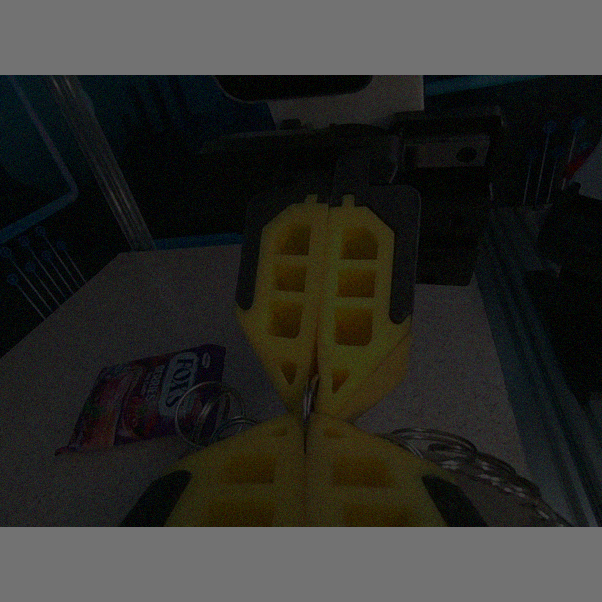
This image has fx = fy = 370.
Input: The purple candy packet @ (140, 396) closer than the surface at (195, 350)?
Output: Yes
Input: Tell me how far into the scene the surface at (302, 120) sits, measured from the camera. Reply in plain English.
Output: 13.1 cm.
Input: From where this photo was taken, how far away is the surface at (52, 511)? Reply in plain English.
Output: Approximately 34.3 cm.
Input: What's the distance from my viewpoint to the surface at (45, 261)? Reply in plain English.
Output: Looks like 63.9 cm.
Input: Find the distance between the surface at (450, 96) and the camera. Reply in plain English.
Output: It's roughly 55.0 cm from the lens.
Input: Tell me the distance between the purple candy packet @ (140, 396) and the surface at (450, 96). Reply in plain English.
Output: 59.7 cm or so.
